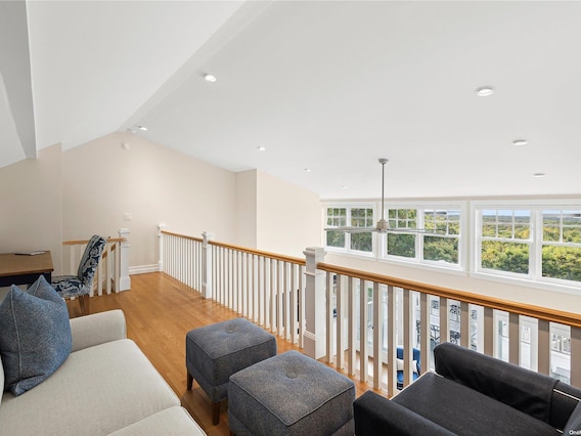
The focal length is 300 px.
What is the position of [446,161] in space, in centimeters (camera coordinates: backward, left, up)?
(-440, -225, 82)

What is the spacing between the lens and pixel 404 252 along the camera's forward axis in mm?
6991

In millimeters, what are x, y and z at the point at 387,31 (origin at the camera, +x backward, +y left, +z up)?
(-2220, -707, 1375)

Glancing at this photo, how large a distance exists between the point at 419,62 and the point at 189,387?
10.1 ft

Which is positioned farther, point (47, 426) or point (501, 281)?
point (501, 281)

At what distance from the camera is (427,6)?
6.47 feet

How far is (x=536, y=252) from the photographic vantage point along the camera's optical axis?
17.6 ft

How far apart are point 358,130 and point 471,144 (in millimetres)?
1376

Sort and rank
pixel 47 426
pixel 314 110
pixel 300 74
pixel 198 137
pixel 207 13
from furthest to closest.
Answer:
pixel 198 137 > pixel 314 110 > pixel 300 74 > pixel 207 13 > pixel 47 426

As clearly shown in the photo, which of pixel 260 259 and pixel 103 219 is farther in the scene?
pixel 103 219

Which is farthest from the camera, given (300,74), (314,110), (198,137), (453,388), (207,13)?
(198,137)

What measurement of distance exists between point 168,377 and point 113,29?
2.33 meters

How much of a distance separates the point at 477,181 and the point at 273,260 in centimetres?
395

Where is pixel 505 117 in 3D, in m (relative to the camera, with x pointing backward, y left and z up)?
(-3.10, -2.17, 1.02)

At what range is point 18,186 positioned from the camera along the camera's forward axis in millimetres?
3532

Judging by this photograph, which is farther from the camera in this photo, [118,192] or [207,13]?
[118,192]

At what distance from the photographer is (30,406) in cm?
116

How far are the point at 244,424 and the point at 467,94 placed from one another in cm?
320

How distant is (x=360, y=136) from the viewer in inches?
160

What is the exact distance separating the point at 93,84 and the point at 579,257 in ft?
22.9

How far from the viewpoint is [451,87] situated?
2783 mm

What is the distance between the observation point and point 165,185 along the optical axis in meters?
5.92

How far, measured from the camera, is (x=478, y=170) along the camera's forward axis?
4566mm
